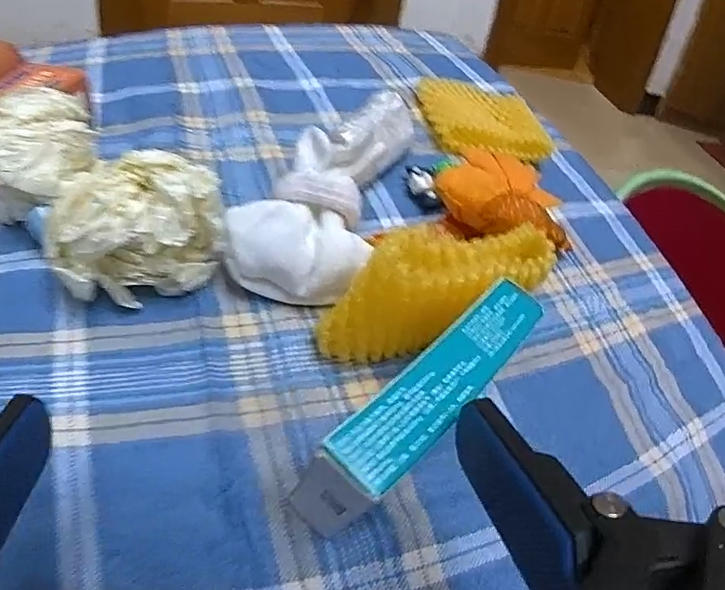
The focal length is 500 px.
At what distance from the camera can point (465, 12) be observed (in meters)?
1.514

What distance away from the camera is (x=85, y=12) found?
3.806 ft

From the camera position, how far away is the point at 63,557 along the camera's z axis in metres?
0.115

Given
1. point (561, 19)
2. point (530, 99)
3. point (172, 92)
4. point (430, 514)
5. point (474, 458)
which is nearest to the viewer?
point (474, 458)

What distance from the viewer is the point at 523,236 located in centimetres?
17.4

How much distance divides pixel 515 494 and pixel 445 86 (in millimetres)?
306

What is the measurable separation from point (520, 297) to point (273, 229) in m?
0.091

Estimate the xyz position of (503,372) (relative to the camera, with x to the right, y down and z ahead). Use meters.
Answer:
(0.059, 0.032, 0.199)

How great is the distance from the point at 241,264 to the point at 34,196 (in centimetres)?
9.2

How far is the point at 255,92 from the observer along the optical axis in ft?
1.000

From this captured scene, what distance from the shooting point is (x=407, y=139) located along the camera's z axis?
10.60 inches

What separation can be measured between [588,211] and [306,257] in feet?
0.656

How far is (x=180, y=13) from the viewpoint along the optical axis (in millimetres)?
1458

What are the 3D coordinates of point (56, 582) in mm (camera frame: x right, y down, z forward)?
(-84, 89, 109)

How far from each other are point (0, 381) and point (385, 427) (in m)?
0.138

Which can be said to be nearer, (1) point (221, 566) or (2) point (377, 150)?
(1) point (221, 566)

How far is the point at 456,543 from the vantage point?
0.149 meters

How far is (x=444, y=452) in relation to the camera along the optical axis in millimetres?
170

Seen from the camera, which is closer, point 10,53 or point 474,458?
point 474,458

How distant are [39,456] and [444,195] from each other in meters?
0.177

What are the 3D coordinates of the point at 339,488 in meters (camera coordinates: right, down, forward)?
(-0.004, 0.047, 0.114)

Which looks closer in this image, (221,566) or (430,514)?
(221,566)

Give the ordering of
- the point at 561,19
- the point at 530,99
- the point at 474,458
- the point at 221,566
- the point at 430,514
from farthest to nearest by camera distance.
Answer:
the point at 561,19 → the point at 530,99 → the point at 430,514 → the point at 221,566 → the point at 474,458
